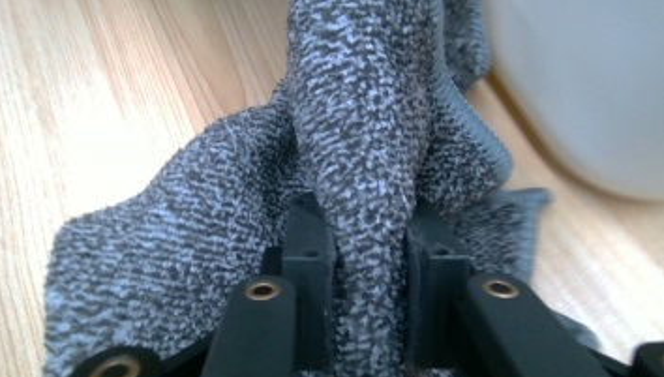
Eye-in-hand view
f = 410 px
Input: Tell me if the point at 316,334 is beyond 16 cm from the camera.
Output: no
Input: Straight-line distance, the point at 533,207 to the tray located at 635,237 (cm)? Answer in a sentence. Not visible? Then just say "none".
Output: none
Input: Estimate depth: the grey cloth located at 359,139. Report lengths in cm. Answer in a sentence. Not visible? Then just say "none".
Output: It's 8.2 cm away.
